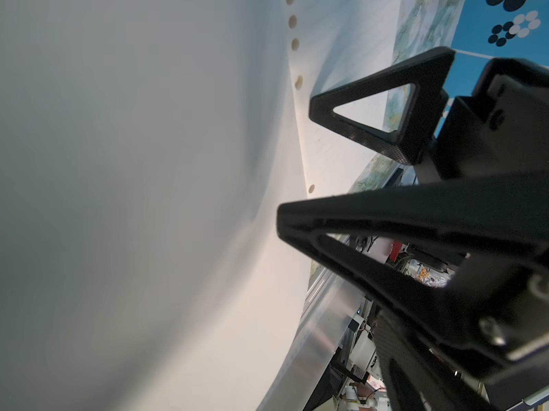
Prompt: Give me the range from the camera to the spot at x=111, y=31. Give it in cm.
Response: 5.8 centimetres

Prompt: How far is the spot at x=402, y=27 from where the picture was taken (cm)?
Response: 21.2 centimetres

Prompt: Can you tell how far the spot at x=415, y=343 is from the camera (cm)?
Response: 7.8 centimetres

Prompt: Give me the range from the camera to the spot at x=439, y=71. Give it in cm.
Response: 12.5 centimetres

